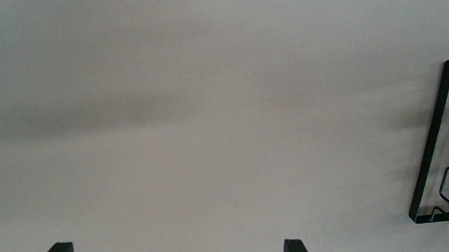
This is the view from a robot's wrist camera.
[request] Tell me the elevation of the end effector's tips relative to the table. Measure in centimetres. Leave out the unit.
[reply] 23.1
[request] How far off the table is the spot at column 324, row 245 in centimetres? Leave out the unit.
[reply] 0.0
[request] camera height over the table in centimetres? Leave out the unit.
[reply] 35.5
